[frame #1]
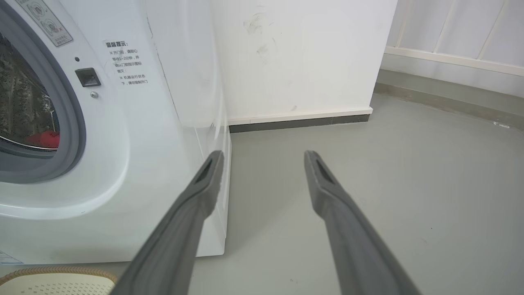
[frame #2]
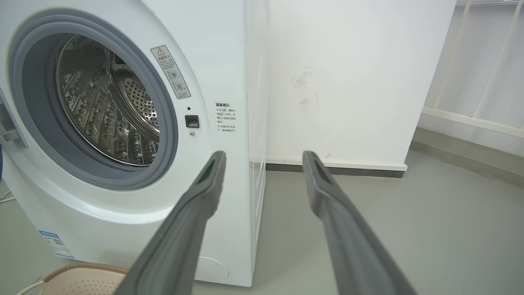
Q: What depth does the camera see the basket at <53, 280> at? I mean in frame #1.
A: 38.5 centimeters
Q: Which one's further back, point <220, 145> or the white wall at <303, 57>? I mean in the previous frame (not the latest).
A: the white wall at <303, 57>
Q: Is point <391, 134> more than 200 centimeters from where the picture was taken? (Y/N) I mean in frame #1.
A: N
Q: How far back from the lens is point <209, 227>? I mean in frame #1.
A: 43.0 centimeters
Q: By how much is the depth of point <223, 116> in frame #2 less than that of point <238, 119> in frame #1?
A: 63.8 centimeters
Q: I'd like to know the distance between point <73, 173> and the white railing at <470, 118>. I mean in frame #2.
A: 183.8 centimeters
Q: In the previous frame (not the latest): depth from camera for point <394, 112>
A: 106.2 centimeters
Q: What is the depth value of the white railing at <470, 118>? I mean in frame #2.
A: 116.0 centimeters
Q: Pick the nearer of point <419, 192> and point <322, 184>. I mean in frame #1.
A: point <322, 184>
